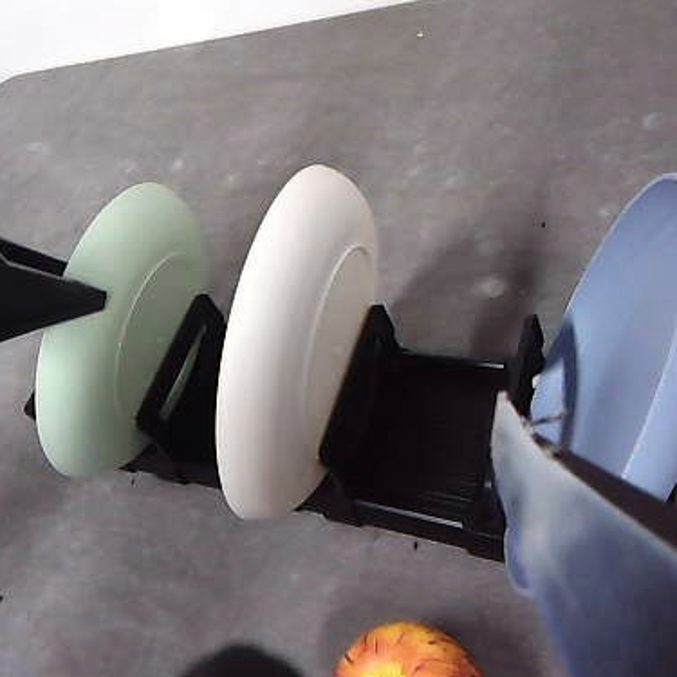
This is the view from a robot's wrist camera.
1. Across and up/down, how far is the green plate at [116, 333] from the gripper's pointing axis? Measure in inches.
2.5 inches to the left; 4.9 inches down.
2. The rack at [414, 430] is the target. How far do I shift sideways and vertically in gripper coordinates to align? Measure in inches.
4.6 inches to the right; 7.8 inches down.
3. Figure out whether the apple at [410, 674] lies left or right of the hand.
Right.
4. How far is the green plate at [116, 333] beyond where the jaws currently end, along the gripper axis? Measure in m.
~0.313 metres.
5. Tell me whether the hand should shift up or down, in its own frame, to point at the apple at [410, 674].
Down.
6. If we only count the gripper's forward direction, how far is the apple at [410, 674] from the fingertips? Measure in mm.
~162 millimetres.
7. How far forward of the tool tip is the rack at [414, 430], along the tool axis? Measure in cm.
~32.4 centimetres.
